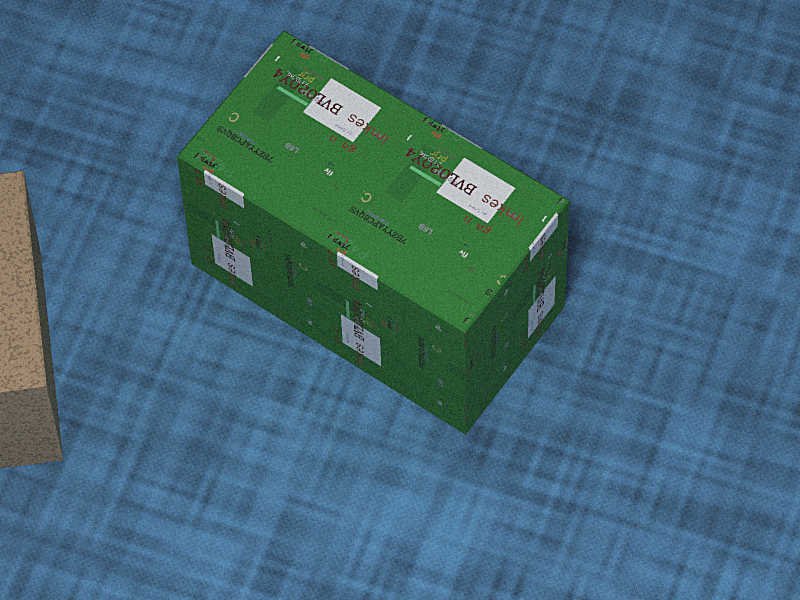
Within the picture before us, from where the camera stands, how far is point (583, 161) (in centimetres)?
133.5

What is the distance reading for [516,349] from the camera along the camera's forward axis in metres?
1.281

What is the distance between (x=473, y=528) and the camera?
1.267 m

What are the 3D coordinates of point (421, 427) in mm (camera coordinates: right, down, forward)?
(8, 45, 1285)

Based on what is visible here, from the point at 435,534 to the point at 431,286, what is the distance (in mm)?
95

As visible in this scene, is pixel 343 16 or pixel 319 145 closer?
pixel 319 145

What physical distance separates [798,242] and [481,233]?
0.471ft

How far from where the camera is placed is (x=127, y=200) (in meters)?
1.331

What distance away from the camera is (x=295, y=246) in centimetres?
124.7

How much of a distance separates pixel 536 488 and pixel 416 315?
0.085 meters

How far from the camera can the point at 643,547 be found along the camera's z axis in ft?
4.141

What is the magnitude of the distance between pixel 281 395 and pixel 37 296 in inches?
3.86

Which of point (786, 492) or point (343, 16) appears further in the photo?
point (343, 16)

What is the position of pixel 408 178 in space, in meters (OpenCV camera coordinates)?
(0.003, -0.041, 1.243)

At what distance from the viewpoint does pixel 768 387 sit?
1290 millimetres

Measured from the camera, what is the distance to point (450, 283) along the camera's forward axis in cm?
122.4

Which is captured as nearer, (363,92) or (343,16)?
(363,92)
